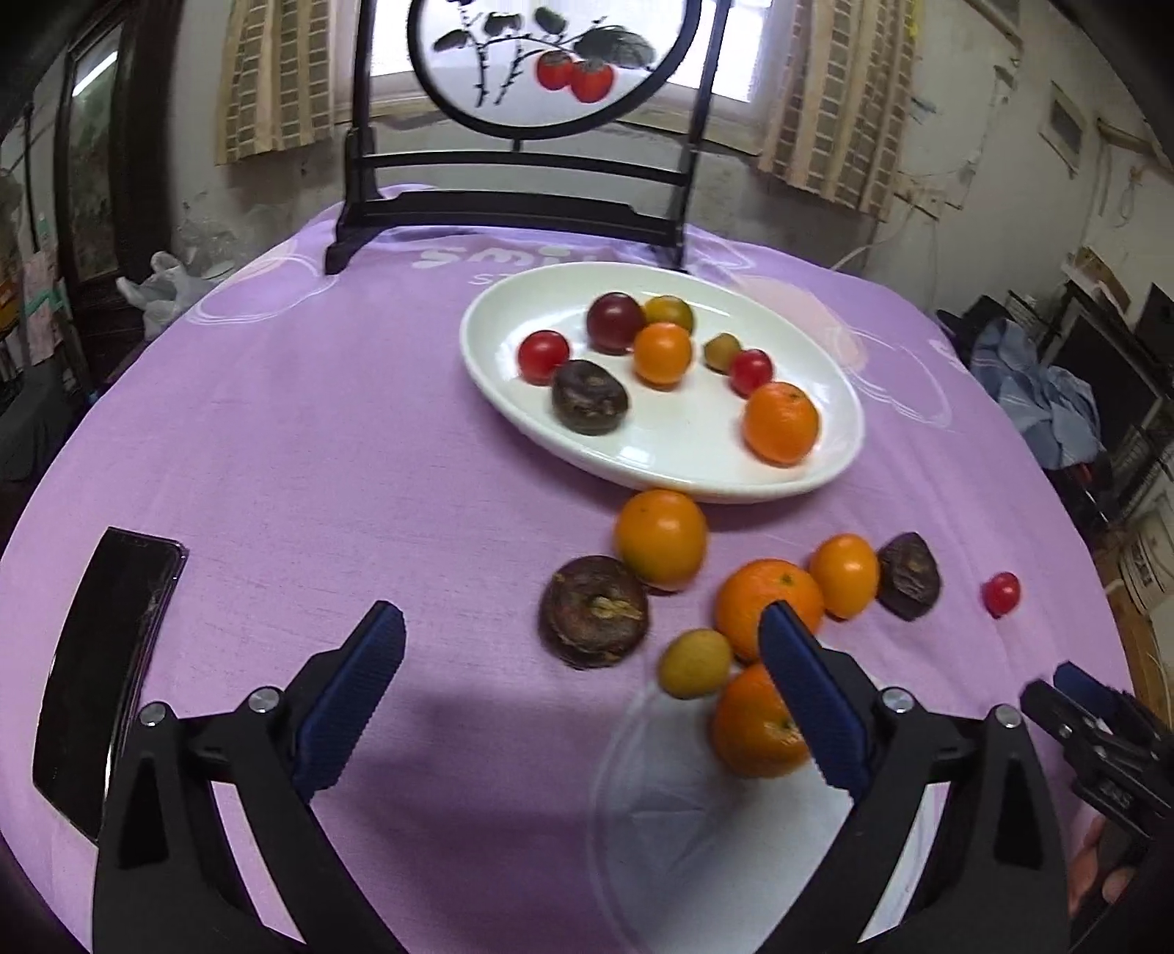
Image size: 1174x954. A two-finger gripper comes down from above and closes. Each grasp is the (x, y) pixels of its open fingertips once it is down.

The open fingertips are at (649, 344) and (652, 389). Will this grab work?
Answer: Yes

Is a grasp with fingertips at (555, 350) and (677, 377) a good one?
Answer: No

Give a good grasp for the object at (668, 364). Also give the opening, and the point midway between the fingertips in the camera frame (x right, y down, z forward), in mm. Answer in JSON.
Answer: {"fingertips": [[617, 357], [702, 377]], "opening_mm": 54, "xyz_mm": [49, -71, 268]}

